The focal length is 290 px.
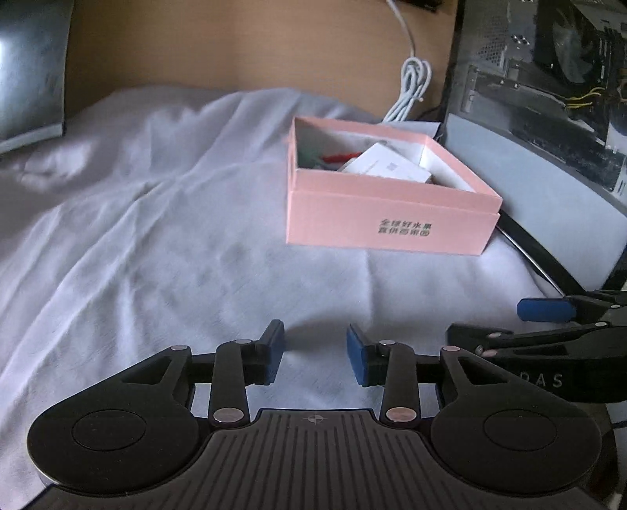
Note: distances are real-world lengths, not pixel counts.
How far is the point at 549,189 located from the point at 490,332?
0.20 meters

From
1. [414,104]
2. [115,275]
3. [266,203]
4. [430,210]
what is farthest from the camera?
[414,104]

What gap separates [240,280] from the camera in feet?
0.67

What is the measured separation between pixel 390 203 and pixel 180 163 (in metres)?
0.28

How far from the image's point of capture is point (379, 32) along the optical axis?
1.173 feet

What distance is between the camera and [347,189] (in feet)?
0.71

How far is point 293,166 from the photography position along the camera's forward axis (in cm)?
21.7

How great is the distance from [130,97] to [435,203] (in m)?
0.40

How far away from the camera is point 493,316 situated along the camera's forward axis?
199 mm

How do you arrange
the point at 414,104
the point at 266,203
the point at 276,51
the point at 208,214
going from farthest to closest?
the point at 414,104, the point at 276,51, the point at 266,203, the point at 208,214

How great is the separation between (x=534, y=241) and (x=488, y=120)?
202 mm

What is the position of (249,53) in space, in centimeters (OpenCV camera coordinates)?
(-9.8, -30.6, 35.3)

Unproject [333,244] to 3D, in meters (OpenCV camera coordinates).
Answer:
(0.015, -0.012, 0.248)

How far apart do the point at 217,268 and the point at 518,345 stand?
0.654ft

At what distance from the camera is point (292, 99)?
37.9 centimetres

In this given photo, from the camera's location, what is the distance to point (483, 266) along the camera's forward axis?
253mm

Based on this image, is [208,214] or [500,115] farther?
[500,115]

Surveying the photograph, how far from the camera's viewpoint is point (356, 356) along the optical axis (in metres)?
0.12

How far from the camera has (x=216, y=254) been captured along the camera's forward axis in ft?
0.73

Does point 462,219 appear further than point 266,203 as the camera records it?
No

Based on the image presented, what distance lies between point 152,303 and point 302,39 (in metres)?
0.41

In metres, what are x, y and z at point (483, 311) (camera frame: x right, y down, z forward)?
(0.134, 0.041, 0.204)

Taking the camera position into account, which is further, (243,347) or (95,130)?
(95,130)
